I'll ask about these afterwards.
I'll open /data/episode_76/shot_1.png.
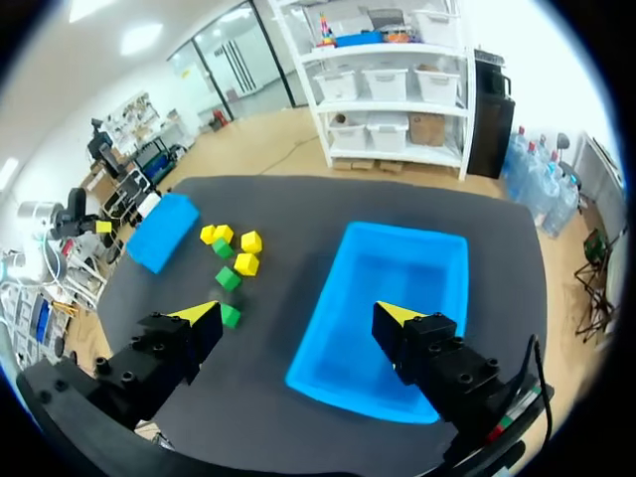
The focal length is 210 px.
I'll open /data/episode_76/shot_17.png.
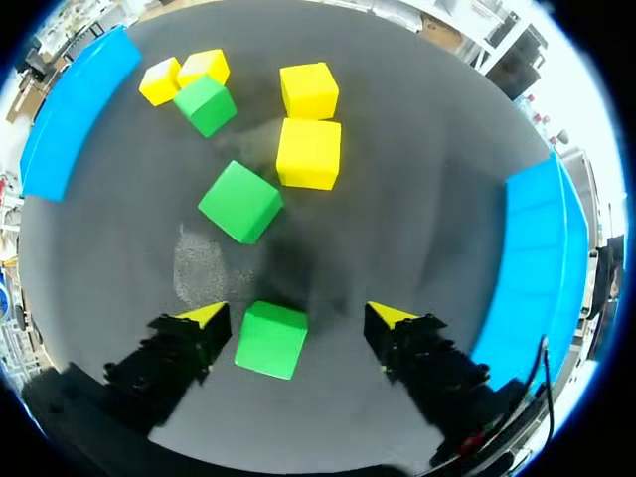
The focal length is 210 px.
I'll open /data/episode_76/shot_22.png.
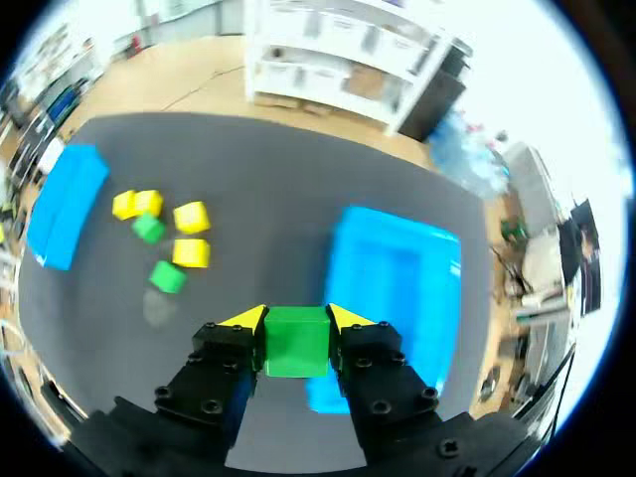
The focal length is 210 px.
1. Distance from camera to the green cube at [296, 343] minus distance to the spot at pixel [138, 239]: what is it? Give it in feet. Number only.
-0.5
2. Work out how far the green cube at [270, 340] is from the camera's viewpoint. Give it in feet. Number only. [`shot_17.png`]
0.3
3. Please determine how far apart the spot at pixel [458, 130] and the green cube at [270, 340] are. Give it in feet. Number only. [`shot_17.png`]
0.7
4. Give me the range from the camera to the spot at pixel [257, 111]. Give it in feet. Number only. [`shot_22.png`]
4.2
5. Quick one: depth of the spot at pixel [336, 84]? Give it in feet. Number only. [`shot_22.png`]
3.7
